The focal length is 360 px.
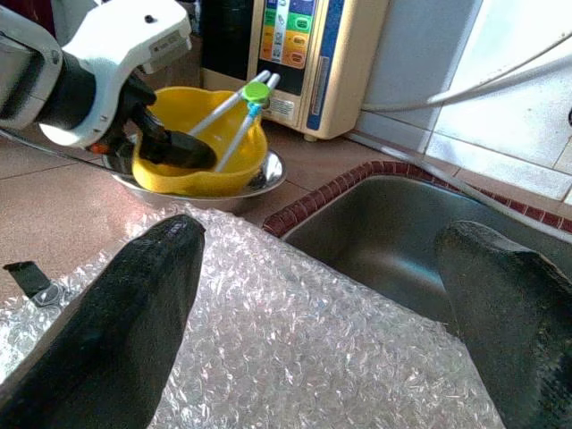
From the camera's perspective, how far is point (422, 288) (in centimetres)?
49.5

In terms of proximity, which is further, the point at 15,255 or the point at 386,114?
the point at 386,114

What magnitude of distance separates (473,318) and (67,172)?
0.348 m

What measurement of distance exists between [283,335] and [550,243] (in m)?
0.395

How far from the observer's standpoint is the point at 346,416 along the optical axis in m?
0.144

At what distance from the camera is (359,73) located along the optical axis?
1.536 feet

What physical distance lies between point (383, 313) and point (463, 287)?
0.339ft

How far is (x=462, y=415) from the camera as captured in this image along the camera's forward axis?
0.150m

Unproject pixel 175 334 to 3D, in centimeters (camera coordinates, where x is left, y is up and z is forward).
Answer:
(2.4, -2.8, 7.9)

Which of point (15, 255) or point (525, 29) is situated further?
point (525, 29)

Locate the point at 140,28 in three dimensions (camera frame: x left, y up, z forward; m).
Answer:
(0.090, 0.113, 0.220)

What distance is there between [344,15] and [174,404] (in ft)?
1.328

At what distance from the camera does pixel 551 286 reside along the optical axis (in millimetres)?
65

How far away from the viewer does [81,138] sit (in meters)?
0.228

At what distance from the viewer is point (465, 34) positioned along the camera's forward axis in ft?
1.569

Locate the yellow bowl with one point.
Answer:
(198, 182)

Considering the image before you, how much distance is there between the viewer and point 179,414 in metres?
0.138

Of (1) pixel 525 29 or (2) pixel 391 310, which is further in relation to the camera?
(1) pixel 525 29

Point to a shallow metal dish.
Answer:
[260, 180]
